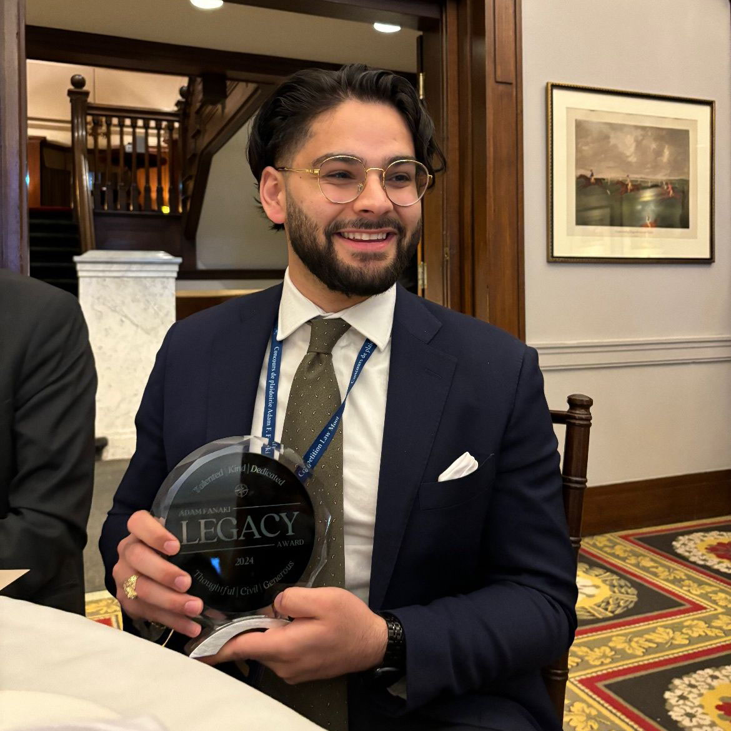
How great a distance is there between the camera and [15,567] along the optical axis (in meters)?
1.26

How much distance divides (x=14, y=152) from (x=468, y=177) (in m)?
2.08

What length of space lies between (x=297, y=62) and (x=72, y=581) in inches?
230

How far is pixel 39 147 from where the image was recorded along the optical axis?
42.2 ft

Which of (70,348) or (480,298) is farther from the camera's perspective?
(480,298)

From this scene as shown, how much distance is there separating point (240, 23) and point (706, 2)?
3425 mm

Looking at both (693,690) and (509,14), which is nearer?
(693,690)

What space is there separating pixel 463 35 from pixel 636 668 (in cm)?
300

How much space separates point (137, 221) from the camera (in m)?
8.82

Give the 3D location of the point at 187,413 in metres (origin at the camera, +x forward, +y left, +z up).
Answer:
(1.13, 0.29, -0.08)

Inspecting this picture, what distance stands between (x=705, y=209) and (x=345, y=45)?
3589mm

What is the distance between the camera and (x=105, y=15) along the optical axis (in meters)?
5.31

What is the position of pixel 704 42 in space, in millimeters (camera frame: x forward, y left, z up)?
(3764, -1861, 1772)

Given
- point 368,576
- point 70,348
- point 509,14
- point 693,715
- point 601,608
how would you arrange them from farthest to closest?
point 509,14, point 601,608, point 693,715, point 70,348, point 368,576

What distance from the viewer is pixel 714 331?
155 inches

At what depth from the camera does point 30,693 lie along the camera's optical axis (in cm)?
50

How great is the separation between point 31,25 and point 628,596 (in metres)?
5.84

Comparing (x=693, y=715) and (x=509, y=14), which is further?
(x=509, y=14)

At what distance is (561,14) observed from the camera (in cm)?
345

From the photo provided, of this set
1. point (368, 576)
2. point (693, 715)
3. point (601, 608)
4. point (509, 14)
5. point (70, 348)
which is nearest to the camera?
point (368, 576)

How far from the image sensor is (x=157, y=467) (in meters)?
1.18

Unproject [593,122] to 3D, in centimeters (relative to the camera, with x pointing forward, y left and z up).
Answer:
(352, -117, 125)

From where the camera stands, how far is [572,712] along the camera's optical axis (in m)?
2.00
